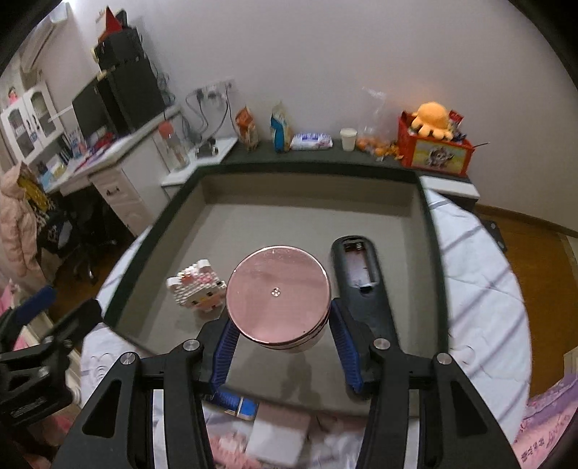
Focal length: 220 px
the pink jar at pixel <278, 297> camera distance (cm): 9
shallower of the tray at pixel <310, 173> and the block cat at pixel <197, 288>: block cat
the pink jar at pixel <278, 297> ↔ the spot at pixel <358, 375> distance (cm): 4
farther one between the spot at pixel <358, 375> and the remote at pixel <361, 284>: remote at pixel <361, 284>
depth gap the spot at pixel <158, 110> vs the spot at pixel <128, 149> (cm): 13
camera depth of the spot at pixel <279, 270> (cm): 9
